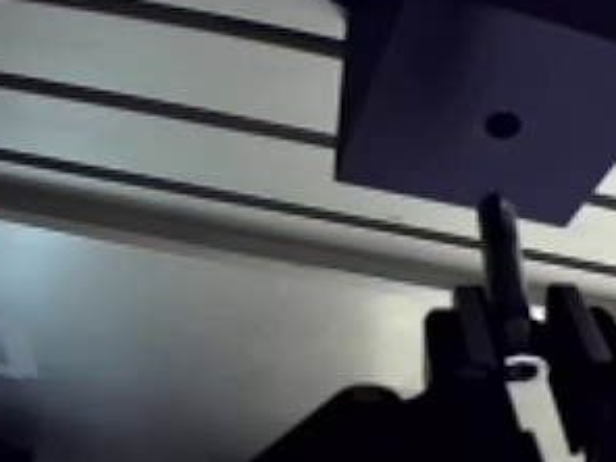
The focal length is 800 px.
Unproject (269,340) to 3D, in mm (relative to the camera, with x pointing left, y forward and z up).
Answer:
(22, 447, -61)

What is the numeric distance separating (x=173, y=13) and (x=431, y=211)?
146mm

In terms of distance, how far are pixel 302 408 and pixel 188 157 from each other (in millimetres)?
246

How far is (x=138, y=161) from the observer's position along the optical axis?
0.342m

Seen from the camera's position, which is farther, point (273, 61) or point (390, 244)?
point (390, 244)

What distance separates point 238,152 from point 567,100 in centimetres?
16.8

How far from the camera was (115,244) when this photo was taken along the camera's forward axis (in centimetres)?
37.4

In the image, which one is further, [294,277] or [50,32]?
[294,277]

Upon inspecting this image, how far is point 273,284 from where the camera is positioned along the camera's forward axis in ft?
1.293

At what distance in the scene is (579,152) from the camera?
21.0 centimetres

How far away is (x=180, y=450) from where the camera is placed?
61.6 cm

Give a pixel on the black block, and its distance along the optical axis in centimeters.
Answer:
(506, 44), 18.2 centimeters

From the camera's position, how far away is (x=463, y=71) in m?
0.191

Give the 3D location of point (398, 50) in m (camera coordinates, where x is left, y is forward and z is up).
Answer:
(-0.021, 0.187, 0.043)

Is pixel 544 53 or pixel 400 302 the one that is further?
pixel 400 302

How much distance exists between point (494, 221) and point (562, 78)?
0.040 metres

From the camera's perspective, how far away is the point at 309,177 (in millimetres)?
343

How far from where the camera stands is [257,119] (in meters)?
0.323
